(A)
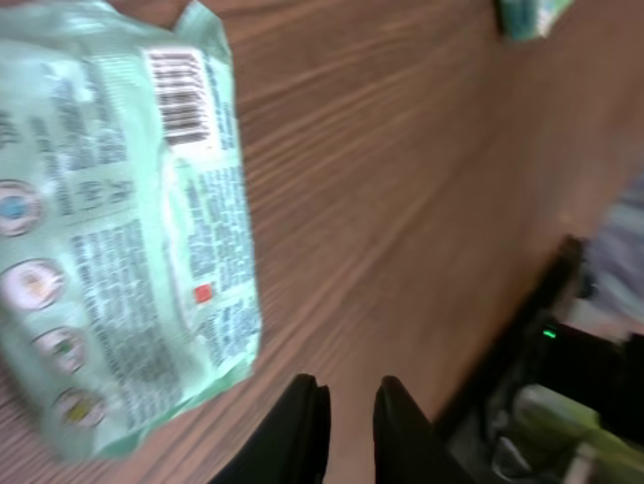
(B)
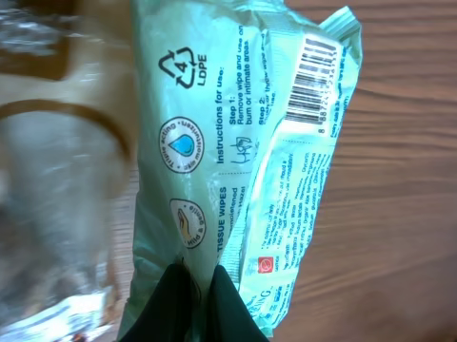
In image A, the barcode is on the left.
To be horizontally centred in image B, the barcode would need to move left.
